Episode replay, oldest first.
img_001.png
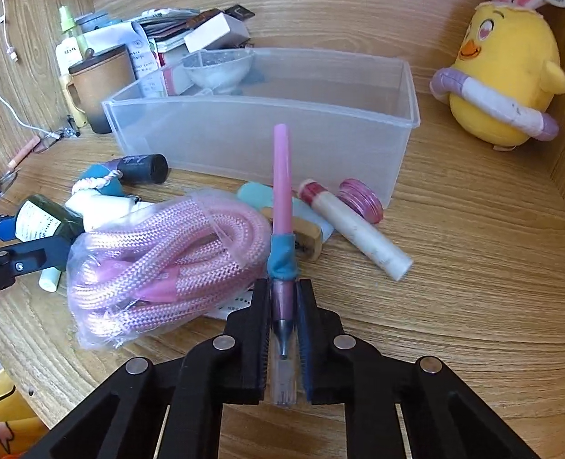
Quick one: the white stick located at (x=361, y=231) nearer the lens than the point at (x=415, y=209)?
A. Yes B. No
A
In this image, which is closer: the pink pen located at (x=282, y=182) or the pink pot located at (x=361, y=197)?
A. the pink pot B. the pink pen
B
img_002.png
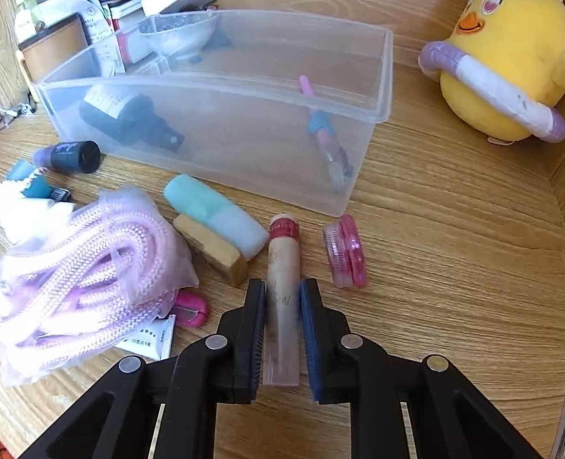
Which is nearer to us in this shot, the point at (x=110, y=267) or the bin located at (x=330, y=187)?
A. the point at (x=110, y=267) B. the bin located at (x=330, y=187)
A
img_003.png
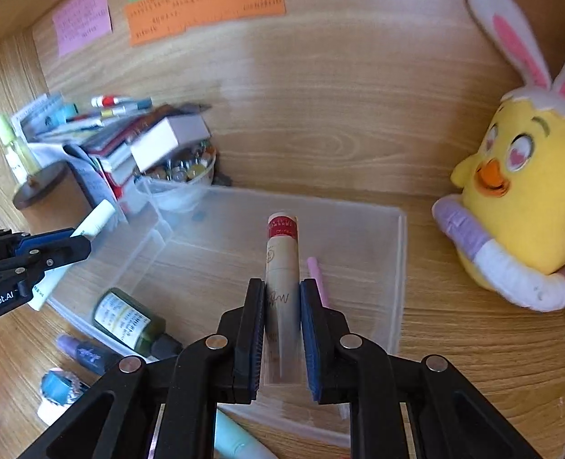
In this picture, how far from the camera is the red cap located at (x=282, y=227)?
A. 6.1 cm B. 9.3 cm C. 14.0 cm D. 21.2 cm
C
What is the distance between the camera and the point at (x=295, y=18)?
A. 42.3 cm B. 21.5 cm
B
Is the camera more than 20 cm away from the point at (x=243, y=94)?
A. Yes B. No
A
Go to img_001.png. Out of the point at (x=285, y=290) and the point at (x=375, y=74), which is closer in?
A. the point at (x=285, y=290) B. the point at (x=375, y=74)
A
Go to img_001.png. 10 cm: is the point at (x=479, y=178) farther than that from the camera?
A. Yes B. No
A
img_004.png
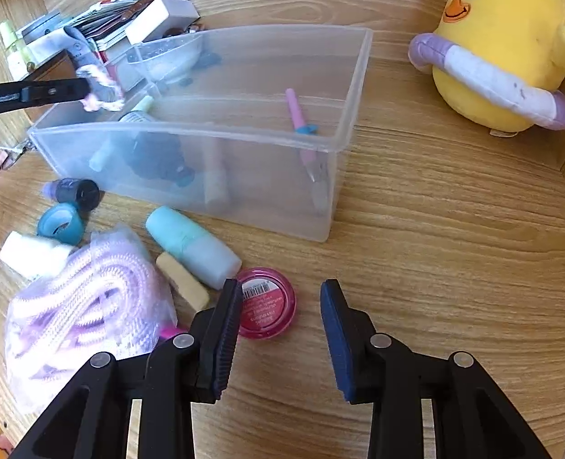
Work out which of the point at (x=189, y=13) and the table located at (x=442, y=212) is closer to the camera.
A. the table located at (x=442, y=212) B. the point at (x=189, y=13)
A
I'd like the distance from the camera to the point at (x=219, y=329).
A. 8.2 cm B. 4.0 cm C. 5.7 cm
A
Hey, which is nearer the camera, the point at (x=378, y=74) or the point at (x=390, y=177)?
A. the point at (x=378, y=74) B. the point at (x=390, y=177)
B
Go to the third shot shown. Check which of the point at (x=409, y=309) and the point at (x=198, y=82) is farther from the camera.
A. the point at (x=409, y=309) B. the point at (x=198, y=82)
B
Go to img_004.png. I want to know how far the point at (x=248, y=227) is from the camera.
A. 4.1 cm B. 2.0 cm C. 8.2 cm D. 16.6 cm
D
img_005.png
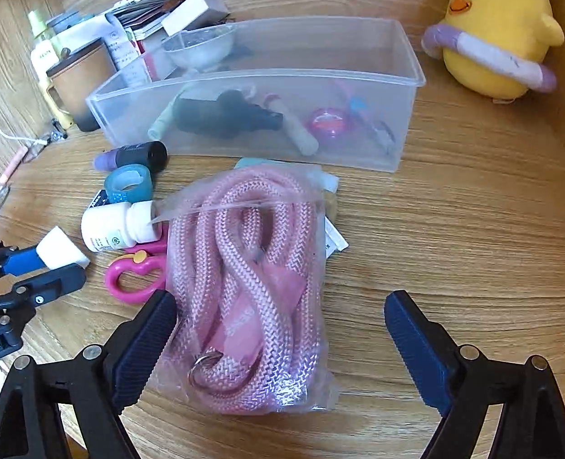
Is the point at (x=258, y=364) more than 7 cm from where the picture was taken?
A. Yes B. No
A
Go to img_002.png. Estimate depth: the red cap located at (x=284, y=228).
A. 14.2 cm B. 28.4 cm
A
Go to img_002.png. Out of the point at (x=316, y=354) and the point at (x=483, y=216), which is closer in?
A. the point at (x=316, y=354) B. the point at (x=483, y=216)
A
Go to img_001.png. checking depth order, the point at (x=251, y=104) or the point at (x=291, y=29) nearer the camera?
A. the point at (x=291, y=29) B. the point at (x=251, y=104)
B
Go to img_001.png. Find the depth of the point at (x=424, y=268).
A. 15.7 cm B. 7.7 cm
A
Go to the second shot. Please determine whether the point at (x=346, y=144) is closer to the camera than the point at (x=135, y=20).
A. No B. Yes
B
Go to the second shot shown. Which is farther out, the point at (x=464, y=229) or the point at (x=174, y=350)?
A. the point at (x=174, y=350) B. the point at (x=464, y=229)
B
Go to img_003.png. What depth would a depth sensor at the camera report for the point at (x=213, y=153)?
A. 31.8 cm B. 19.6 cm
A
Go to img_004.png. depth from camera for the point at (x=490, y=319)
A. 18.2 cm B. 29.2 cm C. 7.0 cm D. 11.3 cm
D
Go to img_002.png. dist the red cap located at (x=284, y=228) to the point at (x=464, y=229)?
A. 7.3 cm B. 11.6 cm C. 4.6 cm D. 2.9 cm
B
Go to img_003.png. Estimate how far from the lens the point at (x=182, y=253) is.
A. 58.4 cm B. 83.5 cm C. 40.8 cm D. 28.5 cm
D
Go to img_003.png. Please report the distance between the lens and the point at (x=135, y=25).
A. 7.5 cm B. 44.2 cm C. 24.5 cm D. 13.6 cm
C
